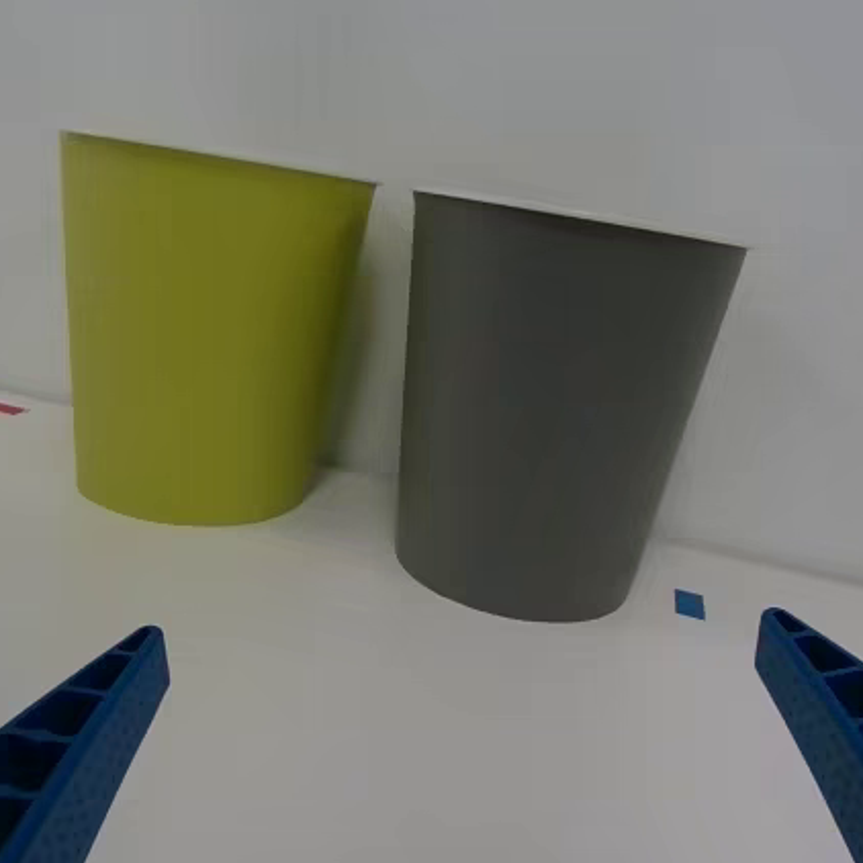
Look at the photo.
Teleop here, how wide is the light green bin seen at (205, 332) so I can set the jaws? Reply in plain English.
The estimated width of the light green bin seen at (205, 332) is 16.1 centimetres.

